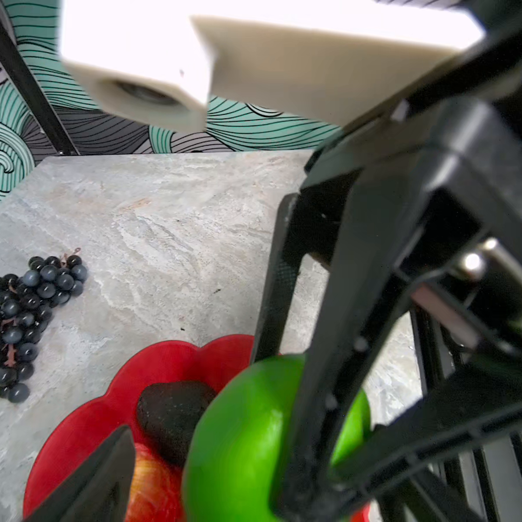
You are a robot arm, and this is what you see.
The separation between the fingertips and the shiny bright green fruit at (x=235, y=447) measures 0.9 in.
